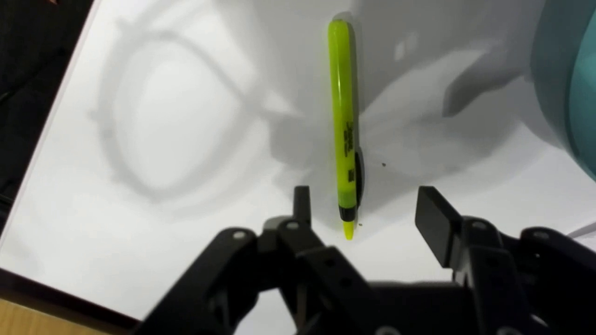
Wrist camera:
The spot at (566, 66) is 5.6 centimeters above the table.
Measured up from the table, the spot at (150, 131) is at 0.0 centimeters.
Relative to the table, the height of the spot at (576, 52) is 6.0 centimeters.
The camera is 19.4 centimeters above the table.
